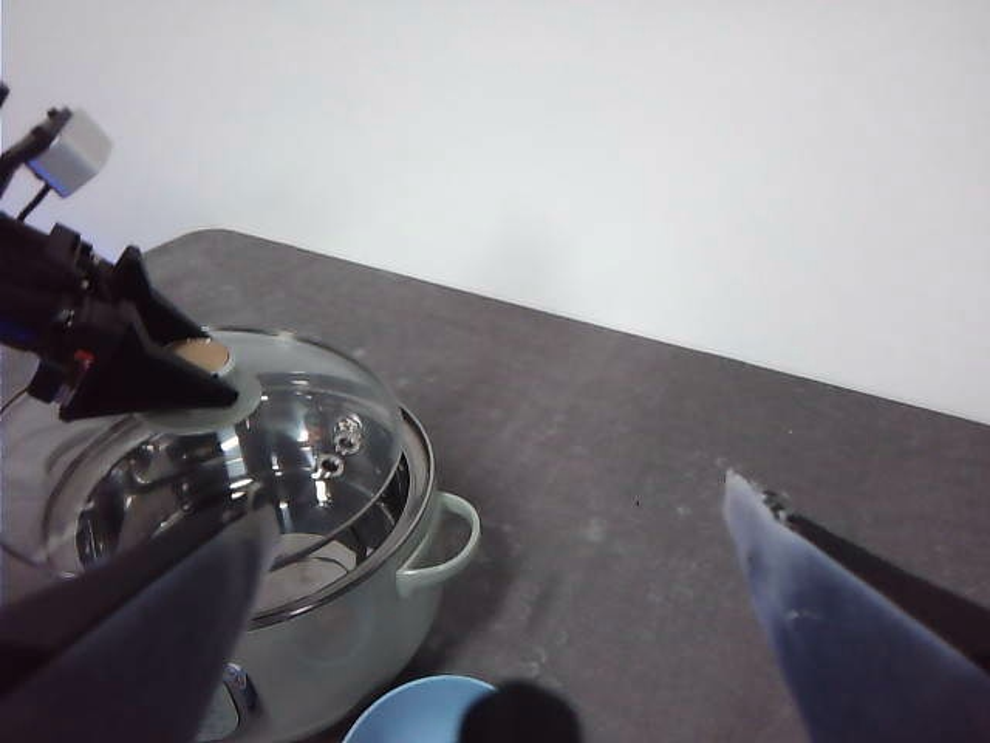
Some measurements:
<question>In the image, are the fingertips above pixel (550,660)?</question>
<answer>yes</answer>
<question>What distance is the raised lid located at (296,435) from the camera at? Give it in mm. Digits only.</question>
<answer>527</answer>
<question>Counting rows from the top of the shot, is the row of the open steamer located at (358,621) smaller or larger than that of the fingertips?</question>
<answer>larger</answer>
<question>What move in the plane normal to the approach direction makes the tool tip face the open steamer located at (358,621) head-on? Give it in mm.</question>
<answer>84 to the left / 203 down</answer>
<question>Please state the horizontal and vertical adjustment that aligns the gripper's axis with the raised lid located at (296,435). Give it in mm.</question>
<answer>159 to the left / 165 down</answer>
